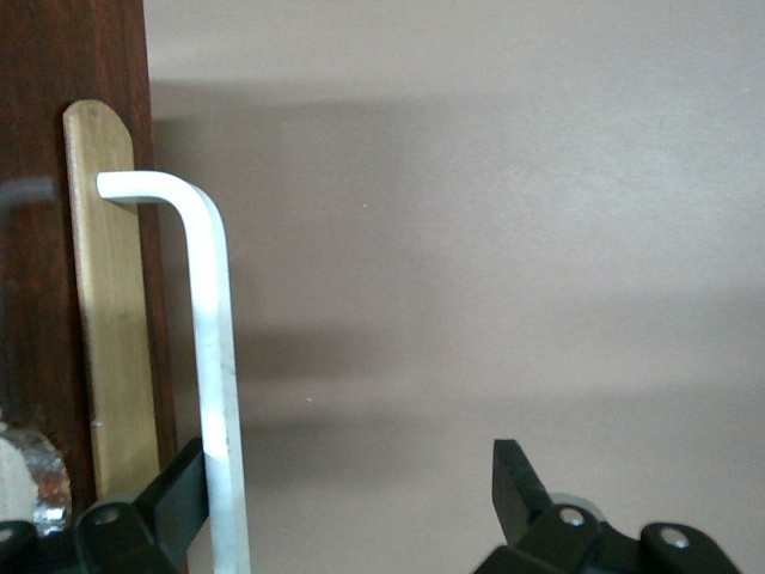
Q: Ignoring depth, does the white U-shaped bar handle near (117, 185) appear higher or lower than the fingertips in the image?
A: higher
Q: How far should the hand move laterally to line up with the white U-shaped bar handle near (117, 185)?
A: left by 2.7 inches
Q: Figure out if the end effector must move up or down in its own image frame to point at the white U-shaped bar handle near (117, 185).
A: up
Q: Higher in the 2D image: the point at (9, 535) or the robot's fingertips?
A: the robot's fingertips
